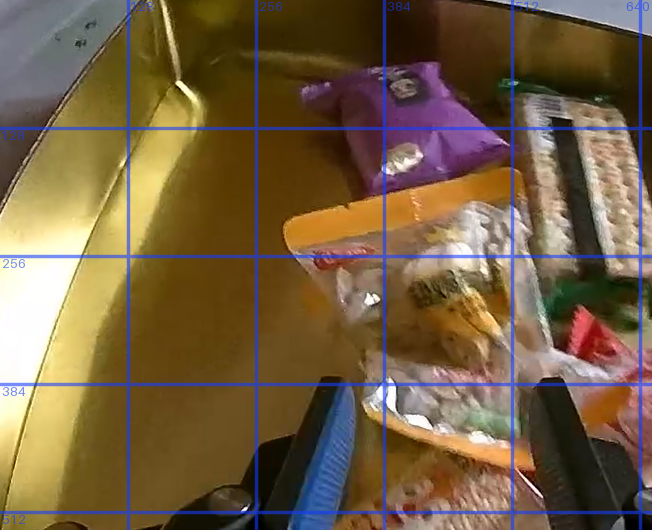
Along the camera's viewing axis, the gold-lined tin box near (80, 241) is 20.2cm out.
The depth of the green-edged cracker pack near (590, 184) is 18.9cm.
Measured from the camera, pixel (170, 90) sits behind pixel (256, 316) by 5.7cm.
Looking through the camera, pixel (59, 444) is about 16.8cm away.
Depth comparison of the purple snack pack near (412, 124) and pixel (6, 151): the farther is pixel (6, 151).
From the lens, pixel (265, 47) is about 24.3cm away.
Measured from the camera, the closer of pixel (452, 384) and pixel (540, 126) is pixel (452, 384).
